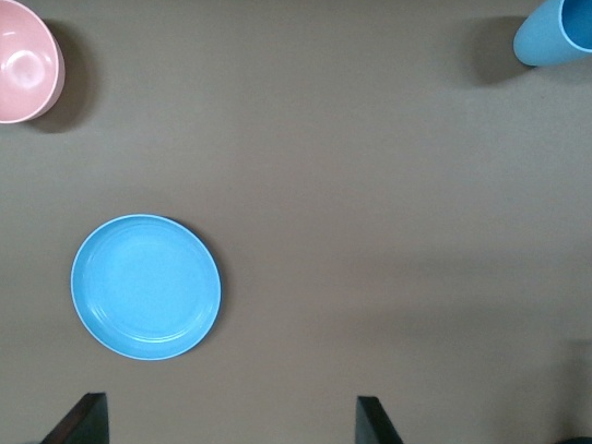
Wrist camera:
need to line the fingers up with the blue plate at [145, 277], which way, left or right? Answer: left
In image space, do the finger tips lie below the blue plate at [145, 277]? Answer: yes
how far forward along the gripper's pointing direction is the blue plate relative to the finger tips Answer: about 410 mm
